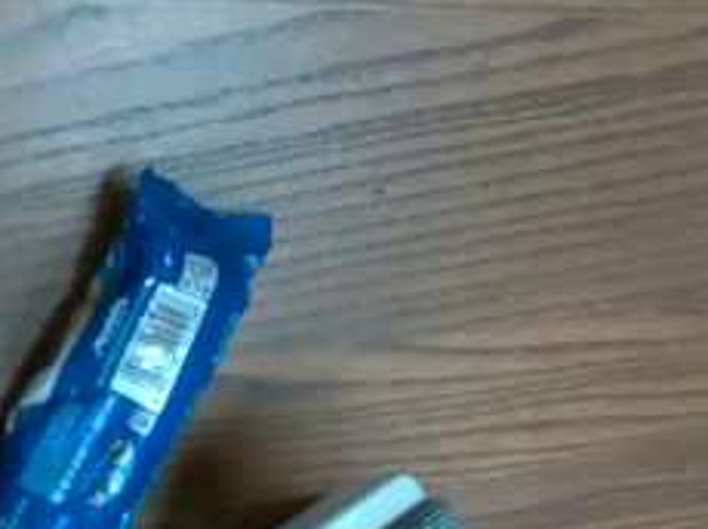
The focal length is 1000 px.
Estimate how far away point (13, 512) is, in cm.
28.9
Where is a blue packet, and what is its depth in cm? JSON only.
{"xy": [106, 407], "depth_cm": 29.3}
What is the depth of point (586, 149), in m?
0.397
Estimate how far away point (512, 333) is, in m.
0.389
